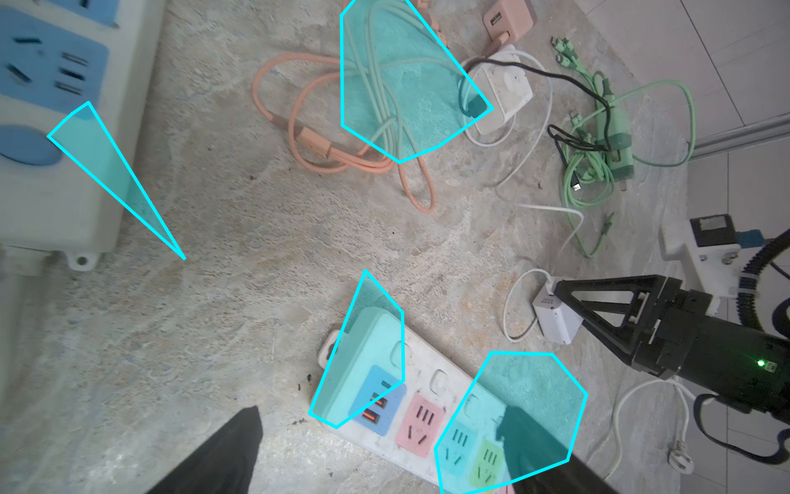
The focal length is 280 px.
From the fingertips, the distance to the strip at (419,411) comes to 12.2 centimetres.
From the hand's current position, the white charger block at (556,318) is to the right.
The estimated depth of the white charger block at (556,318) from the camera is 30.4 centimetres.
